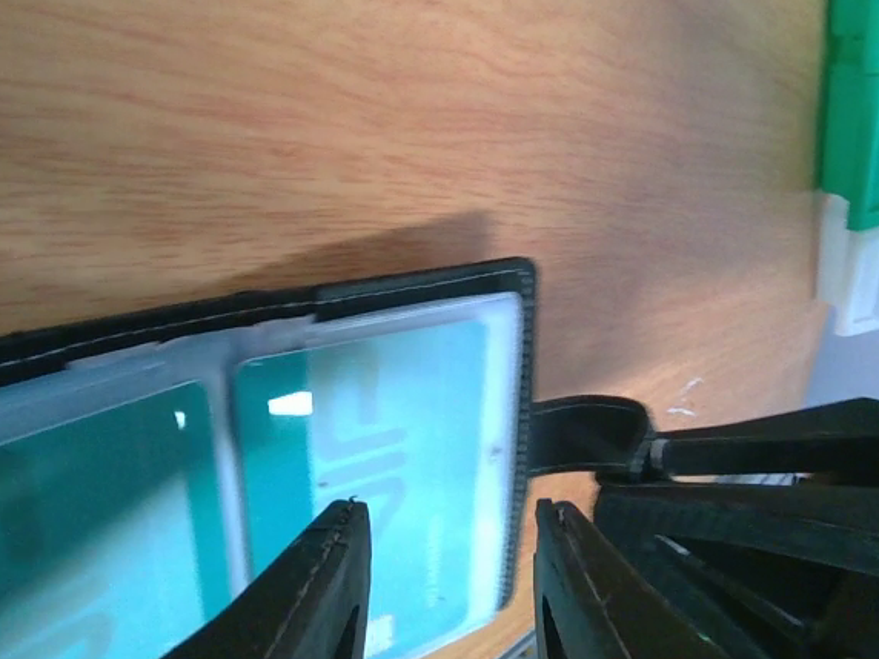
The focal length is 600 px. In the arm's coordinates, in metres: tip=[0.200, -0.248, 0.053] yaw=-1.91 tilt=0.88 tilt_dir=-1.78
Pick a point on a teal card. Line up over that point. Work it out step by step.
Teal card: pixel (92, 541)
Going straight down, the gripper lands at: (318, 456)
Offset right in the image ~ -0.039 m
Offset up in the image ~ 0.003 m
Image right, in the arm's axes = (cos(yaw), sin(yaw)) = (cos(-1.91), sin(-1.91)) = (-0.333, -0.943)
Image up, in the arm's axes = (-sin(yaw), cos(yaw)) = (0.943, -0.333)
Move = offset right * image right + offset up * image up = -0.039 * (-0.333, -0.943) + 0.003 * (0.943, -0.333) = (0.016, 0.036) m
New position = tip + move = (0.200, -0.248) + (0.016, 0.036) = (0.216, -0.212) m
Length of the move = sqrt(0.016**2 + 0.036**2) = 0.039 m
Lined up already (within 0.02 m)? 0.039 >= 0.02, so no
